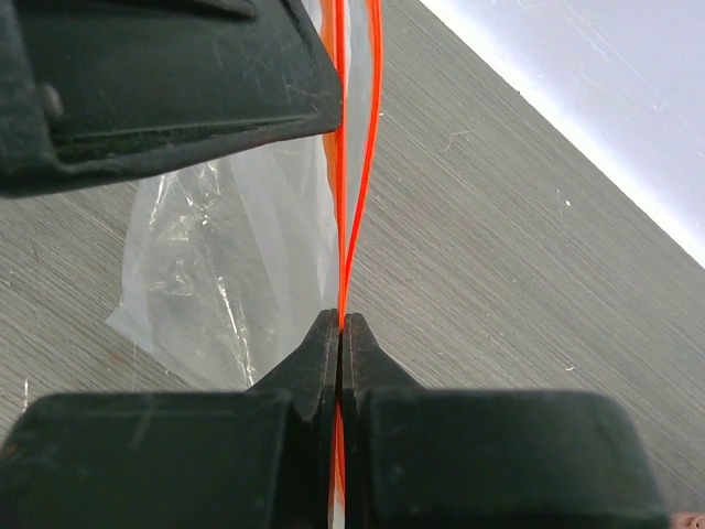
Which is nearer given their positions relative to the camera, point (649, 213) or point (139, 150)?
point (139, 150)

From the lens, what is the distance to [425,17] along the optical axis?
1.754 feet

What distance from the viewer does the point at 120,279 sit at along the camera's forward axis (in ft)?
0.917

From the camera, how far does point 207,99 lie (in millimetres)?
75

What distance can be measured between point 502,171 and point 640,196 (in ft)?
0.845

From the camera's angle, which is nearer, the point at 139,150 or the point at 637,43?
the point at 139,150

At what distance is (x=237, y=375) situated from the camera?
289 mm

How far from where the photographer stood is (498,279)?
426mm

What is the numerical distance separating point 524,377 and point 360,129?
0.919ft

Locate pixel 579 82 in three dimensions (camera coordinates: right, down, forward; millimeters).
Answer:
(299, -240, 548)

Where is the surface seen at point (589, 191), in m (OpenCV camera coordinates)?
(0.314, -0.101, 0.554)

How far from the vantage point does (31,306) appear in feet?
0.830

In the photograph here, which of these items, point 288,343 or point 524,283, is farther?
point 524,283

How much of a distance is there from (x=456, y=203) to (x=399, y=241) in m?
0.092

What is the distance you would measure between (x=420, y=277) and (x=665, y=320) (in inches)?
14.14

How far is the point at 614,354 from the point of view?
46.1 cm

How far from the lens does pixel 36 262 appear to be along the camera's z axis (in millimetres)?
262

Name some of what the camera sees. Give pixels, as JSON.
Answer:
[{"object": "zipper strip", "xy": [342, 220]}]
